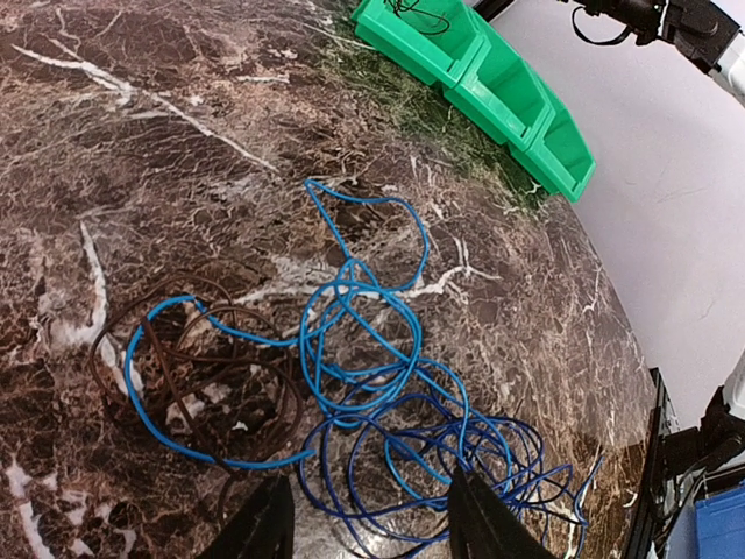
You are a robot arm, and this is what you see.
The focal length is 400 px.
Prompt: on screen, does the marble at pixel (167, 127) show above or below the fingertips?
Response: above

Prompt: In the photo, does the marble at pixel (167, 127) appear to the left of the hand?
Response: yes

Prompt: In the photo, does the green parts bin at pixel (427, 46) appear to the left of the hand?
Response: no

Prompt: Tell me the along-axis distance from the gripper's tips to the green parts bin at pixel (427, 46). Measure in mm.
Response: 344mm

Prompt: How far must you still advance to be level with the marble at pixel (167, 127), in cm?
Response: 12.5cm

